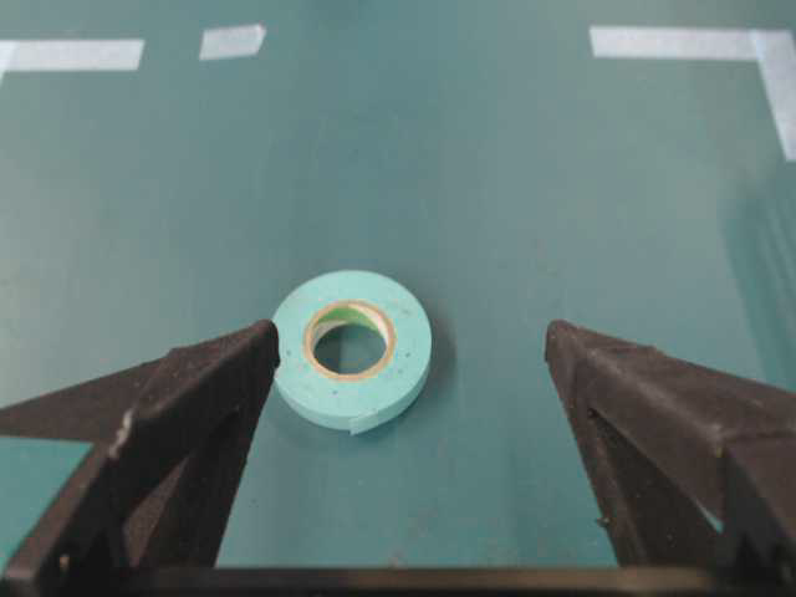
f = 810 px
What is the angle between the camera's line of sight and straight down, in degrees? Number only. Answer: 31
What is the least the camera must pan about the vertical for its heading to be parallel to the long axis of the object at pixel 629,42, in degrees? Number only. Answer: 88
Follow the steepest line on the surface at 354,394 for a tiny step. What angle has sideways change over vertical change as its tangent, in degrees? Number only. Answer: 87
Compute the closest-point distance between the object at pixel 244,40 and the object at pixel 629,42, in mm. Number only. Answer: 140
